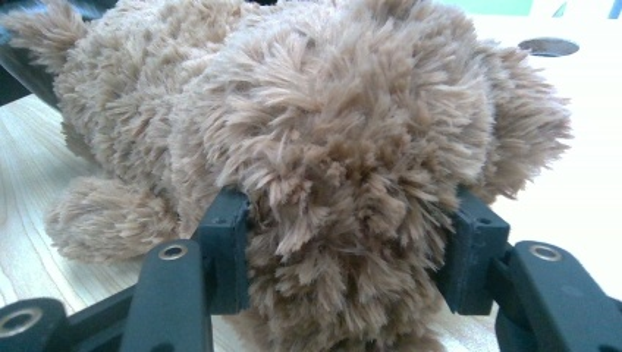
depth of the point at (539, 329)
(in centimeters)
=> 5.4 centimeters
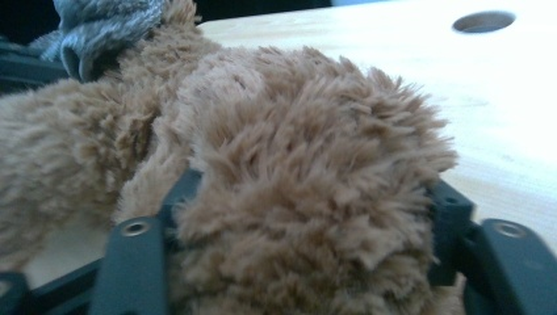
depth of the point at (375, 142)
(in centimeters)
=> 7.5 centimeters
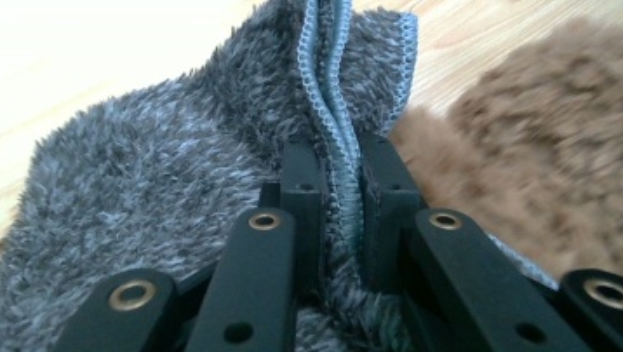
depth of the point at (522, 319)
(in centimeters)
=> 5.2 centimeters
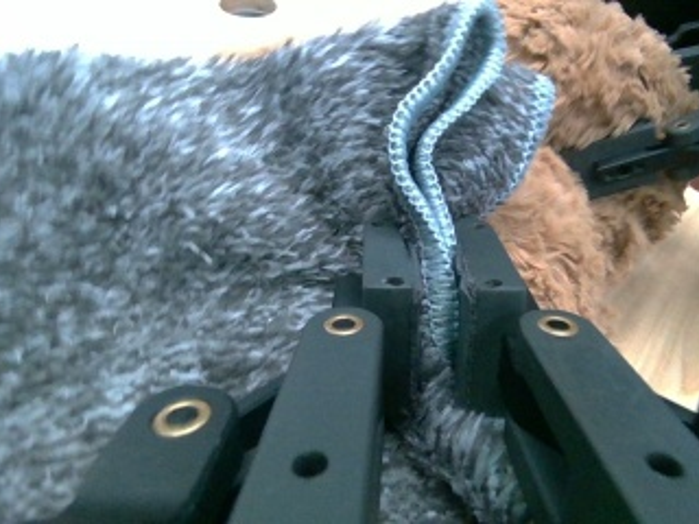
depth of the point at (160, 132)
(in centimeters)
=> 13.1 centimeters
